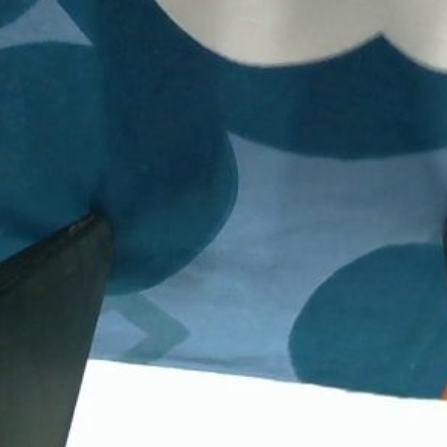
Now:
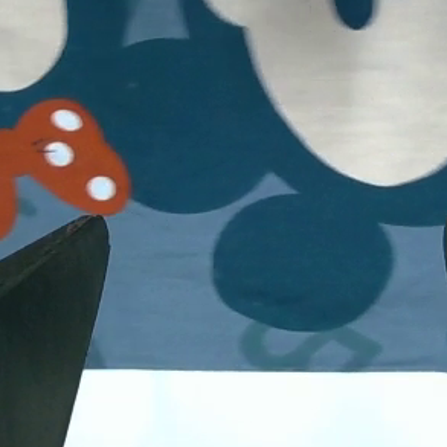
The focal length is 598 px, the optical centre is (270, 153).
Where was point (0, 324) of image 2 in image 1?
on the gripper
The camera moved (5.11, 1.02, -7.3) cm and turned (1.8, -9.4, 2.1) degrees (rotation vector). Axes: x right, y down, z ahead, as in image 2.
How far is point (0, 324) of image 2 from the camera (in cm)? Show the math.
Match in image 1: it moves with the camera, so can't triangulate
Estimated depth ≈ 9.3 cm
